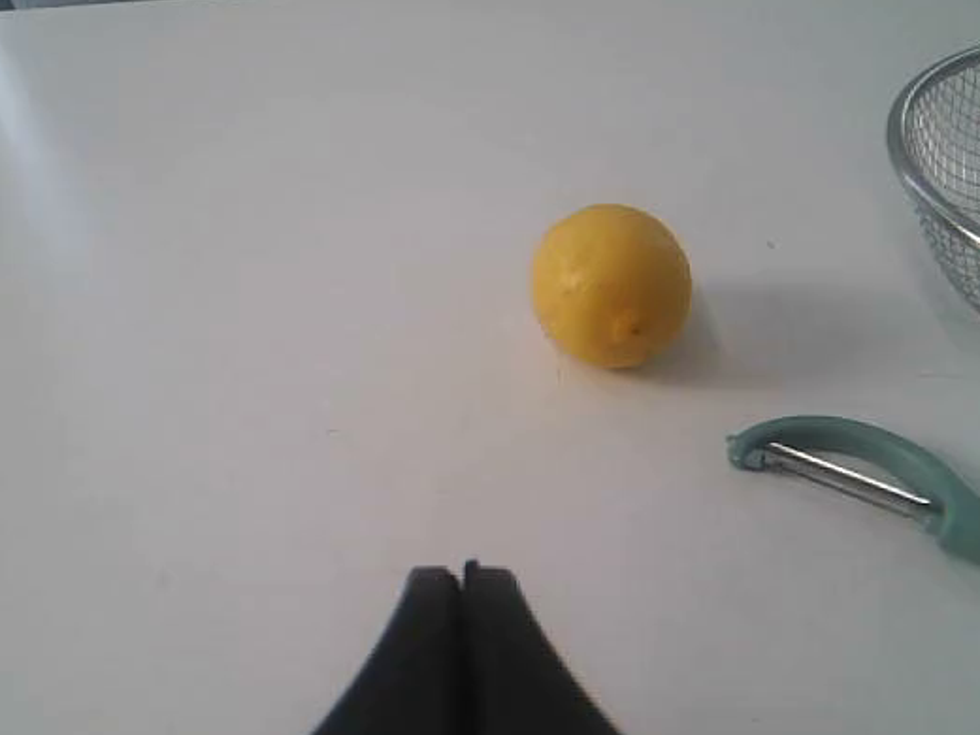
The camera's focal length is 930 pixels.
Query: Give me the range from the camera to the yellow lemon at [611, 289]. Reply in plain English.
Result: Maybe 29.1 cm.
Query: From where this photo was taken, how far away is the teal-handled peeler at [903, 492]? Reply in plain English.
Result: Maybe 27.1 cm.
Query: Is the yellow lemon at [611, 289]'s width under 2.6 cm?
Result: no
